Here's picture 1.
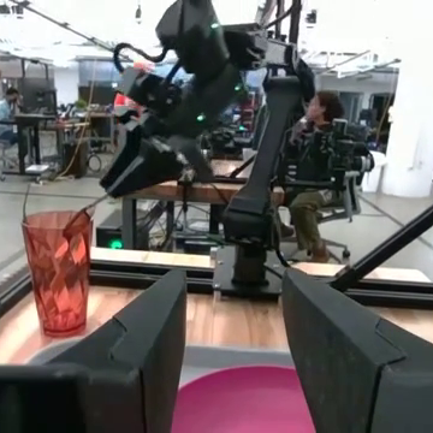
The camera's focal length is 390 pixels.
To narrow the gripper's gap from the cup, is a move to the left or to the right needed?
left

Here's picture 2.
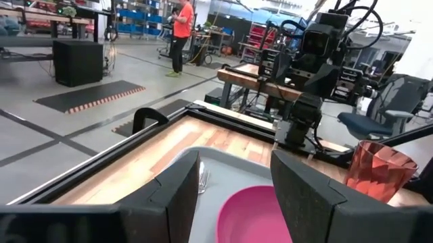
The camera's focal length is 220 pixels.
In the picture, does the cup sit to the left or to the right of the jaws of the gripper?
right

